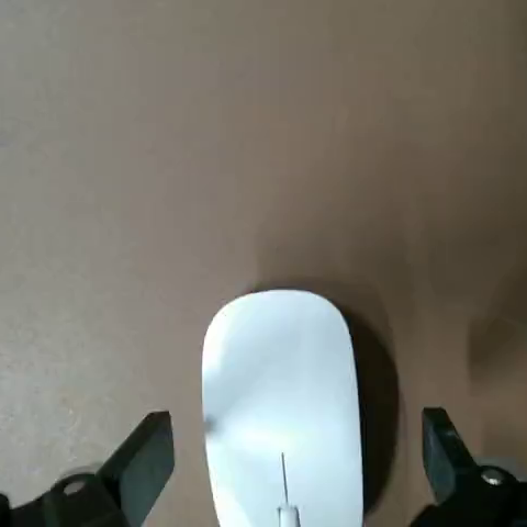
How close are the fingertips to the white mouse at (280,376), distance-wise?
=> about 1.7 cm
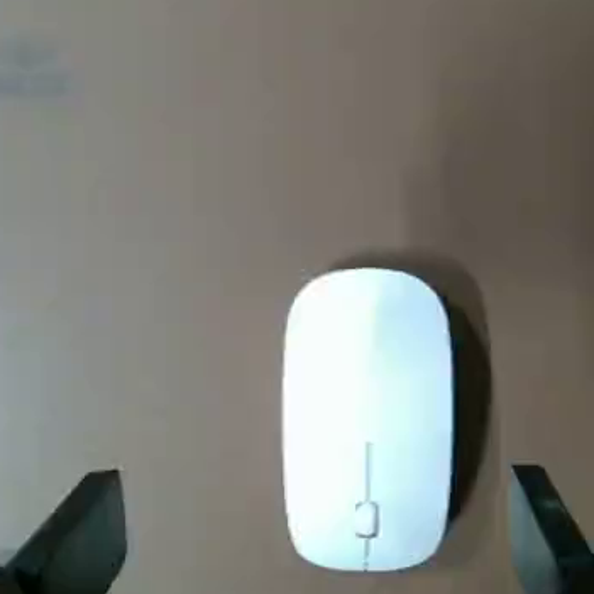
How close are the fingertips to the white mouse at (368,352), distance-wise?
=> about 7.1 cm
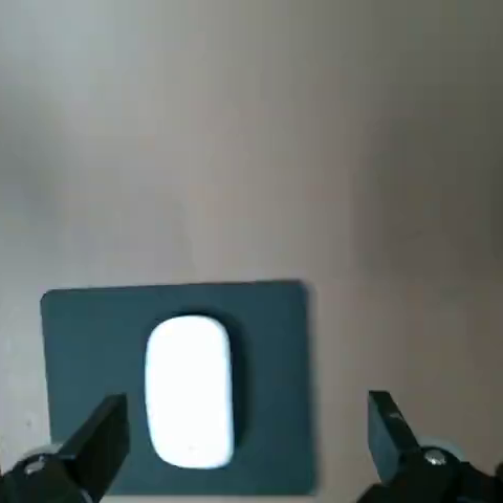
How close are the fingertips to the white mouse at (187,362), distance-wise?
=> about 14.9 cm
